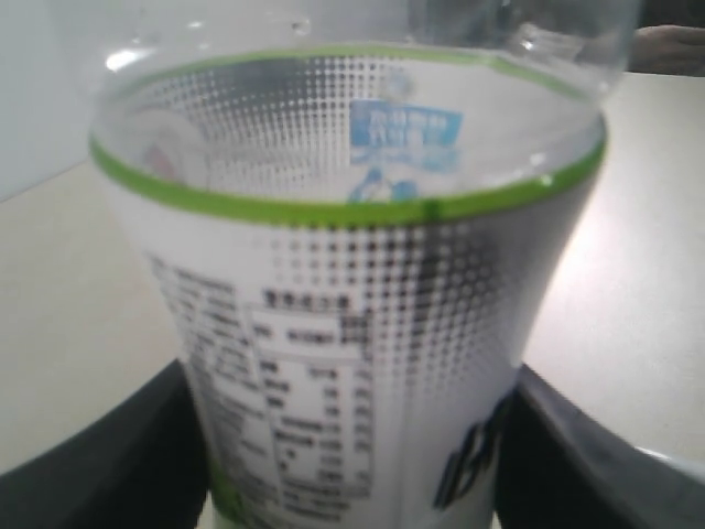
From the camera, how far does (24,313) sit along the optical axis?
0.259 m

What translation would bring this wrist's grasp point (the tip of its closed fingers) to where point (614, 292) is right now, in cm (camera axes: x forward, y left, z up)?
(13.2, -12.0, 0.8)

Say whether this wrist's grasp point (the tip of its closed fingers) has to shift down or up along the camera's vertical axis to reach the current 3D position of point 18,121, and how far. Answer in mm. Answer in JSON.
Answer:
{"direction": "up", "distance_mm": 108}

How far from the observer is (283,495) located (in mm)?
77

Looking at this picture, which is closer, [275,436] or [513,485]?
[275,436]

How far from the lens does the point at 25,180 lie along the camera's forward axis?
36.8 cm

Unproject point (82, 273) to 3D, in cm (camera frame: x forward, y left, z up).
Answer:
(28.6, 14.0, -1.7)

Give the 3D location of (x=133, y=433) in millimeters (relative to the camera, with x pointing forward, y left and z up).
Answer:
(79, 31, -28)

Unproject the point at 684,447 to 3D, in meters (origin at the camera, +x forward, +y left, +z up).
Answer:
(0.178, -0.109, -0.067)

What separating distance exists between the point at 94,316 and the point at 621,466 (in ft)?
0.784

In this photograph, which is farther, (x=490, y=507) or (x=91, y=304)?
(x=91, y=304)

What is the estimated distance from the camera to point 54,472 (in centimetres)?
6.9

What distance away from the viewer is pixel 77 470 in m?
0.070

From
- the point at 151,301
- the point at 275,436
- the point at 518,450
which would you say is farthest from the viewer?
the point at 151,301

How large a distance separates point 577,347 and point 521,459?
0.464 ft

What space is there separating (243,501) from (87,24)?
381 mm

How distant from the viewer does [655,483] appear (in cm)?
6.9

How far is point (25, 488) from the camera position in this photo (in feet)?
0.212

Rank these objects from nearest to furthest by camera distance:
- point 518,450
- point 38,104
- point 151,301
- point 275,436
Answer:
point 275,436 → point 518,450 → point 151,301 → point 38,104

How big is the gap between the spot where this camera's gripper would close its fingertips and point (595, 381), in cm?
12.5

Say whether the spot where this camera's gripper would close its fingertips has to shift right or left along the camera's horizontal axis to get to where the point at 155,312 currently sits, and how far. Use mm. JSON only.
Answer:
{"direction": "left", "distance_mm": 92}

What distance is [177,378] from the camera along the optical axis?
0.318 ft

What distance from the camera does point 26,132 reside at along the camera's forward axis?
0.360 metres

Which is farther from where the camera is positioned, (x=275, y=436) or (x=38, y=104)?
(x=38, y=104)

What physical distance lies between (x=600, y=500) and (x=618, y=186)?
1.053 ft

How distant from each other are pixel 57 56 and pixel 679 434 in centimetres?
40.0

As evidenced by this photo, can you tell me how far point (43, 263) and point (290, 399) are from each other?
280mm
